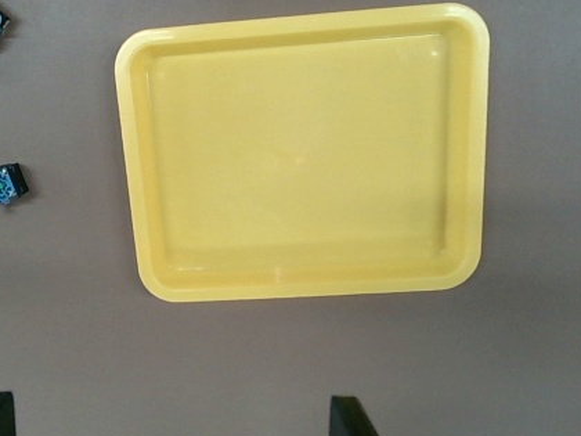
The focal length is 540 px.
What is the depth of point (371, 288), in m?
0.53
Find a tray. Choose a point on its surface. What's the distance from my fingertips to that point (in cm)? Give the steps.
Where the fingertips would meet: at (178, 407), depth ~ 16.4 cm
Tray: at (303, 151), depth ~ 52.5 cm
Ahead = object depth - fingertip depth = 52.5 - 16.4 = 36.1 cm
Right of the fingertips ~ 9.9 cm
Down from the fingertips ~ -11.9 cm
Total distance = sqrt(ahead**2 + right**2 + down**2) = sqrt(36.1**2 + 9.9**2 + (-11.9)**2) = 39.3 cm
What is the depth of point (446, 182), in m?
0.52
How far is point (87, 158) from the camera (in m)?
0.54
